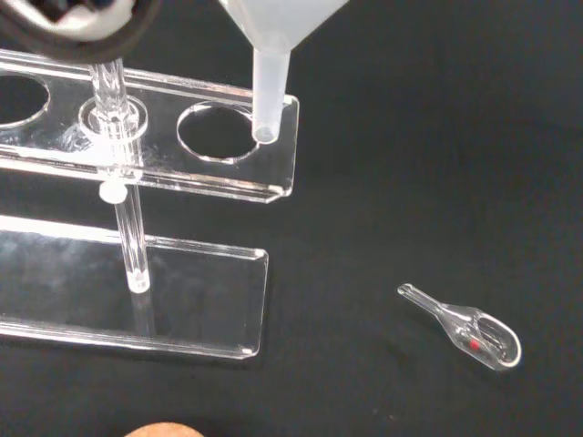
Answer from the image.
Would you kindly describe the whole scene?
A clear plastic rack with round holes stands on the left, with a clear glass stem passing down through one of its holes and a translucent white funnel near another. A small clear glass scoop with a red mark lies to the right on the dark surface. Part of a round, tan object shows at the bottom edge.

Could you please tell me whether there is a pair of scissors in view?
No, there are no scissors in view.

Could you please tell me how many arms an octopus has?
An octopus has eight arms.

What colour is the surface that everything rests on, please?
The surface is black.

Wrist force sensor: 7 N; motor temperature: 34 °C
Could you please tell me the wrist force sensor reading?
It reads 7 N.

Tell me how far into the scene the spot at (437, 137) sits, measured from the camera.
0.611 m, roughly.

